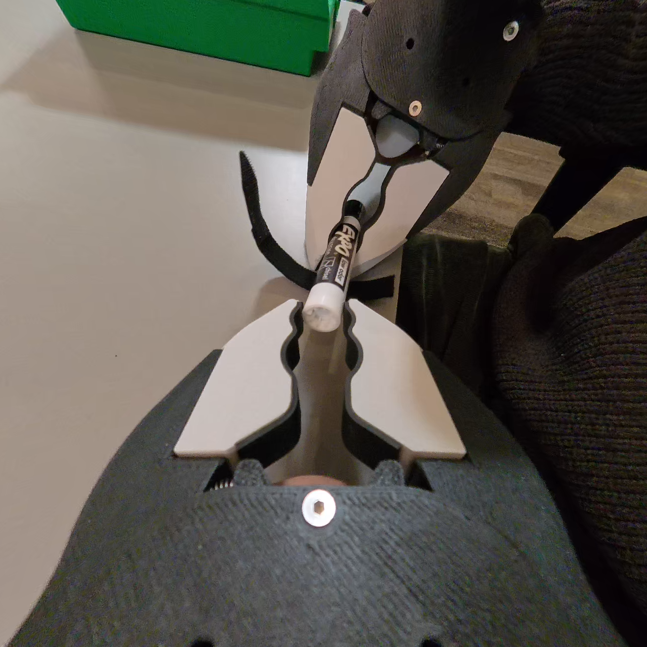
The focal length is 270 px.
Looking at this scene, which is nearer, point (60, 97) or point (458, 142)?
point (458, 142)

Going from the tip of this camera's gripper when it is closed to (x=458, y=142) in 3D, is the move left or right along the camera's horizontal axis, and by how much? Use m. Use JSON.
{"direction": "right", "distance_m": 0.071}

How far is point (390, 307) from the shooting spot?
201mm

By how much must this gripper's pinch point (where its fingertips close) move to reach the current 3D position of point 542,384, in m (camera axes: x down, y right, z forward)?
(0.047, 0.140, 0.027)

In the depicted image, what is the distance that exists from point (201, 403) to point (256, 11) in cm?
38.1

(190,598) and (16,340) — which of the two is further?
(16,340)

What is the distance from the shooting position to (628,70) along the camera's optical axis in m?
0.176

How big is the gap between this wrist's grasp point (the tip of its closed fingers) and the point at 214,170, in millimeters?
181

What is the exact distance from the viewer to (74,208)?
8.04 inches

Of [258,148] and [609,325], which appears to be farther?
[258,148]

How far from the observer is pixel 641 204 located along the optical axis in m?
1.461

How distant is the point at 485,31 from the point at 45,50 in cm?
41.9

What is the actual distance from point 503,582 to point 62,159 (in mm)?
347

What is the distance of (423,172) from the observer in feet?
0.485

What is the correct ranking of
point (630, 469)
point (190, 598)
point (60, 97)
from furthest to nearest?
point (60, 97) → point (630, 469) → point (190, 598)

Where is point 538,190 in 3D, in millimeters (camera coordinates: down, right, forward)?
(-702, 1135, 1434)

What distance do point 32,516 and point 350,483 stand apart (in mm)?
155

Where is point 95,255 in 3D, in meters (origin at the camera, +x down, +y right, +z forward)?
(-0.047, -0.160, 0.190)

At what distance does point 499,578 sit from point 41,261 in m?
0.272

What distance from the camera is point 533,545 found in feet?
0.160

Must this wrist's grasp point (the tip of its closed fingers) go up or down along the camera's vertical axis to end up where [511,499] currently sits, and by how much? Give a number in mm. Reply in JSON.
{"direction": "down", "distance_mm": 45}

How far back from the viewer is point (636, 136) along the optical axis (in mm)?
209

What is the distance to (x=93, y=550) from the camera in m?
0.048

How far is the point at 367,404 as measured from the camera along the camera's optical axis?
0.075 m

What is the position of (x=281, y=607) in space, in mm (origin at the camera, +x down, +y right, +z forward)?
(41, -6, 39)

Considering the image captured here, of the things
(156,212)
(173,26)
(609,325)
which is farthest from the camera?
(173,26)

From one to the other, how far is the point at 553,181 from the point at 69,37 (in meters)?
0.564
